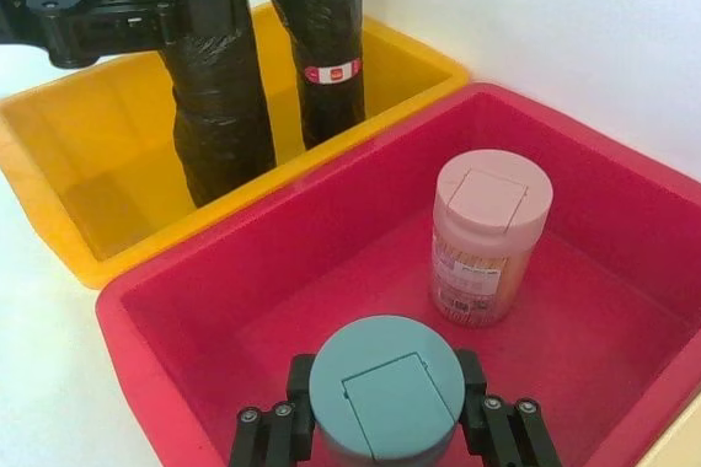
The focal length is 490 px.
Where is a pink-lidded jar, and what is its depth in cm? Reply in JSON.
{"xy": [493, 194], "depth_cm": 20.6}
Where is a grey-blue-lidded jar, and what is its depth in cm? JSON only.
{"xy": [386, 382], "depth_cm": 14.5}
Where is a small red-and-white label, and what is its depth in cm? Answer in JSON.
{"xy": [321, 75], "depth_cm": 28.8}
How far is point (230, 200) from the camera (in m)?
0.228
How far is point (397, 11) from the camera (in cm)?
32.6
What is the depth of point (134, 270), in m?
0.204
